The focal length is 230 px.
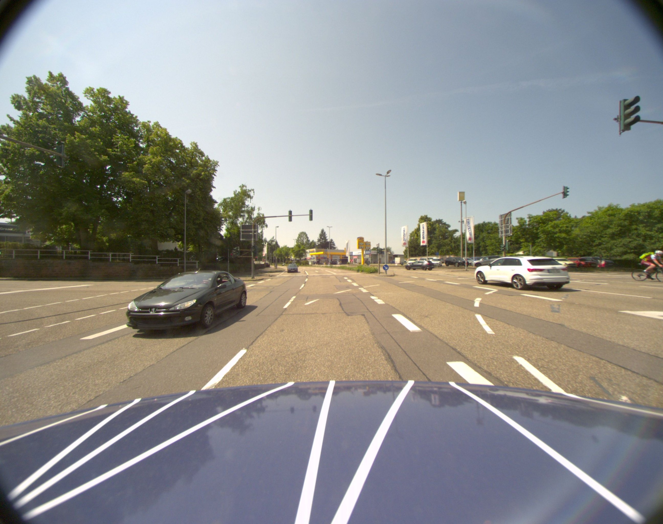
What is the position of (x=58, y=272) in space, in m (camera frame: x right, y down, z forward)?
(-25.95, 0.73, 22.04)

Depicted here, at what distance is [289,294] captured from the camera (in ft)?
41.0

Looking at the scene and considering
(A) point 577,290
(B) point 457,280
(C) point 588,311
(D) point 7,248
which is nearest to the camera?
(C) point 588,311

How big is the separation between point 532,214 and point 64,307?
147ft

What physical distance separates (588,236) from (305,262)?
215ft

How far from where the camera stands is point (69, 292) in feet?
43.9

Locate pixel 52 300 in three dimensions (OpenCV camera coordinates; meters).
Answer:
(-13.03, 1.68, 10.82)

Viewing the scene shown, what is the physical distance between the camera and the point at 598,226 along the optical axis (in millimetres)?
30586

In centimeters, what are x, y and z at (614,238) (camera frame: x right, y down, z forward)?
(4144, -387, 3424)

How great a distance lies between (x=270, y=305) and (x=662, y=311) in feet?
39.5

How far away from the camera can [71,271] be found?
881 inches

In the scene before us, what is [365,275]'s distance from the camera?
25.1 m

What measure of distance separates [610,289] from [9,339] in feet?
70.9

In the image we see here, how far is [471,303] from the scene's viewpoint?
8458 mm

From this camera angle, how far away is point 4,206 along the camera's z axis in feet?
71.5

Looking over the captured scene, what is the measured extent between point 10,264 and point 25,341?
89.9 feet

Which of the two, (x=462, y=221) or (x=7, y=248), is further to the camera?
(x=462, y=221)

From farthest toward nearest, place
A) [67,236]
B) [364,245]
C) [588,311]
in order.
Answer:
[364,245] → [67,236] → [588,311]

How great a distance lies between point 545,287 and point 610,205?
39113 mm

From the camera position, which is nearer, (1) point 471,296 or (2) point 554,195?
(1) point 471,296

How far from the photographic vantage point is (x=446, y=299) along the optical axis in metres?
9.28

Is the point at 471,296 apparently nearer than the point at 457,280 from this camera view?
Yes

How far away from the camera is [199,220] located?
2976 cm
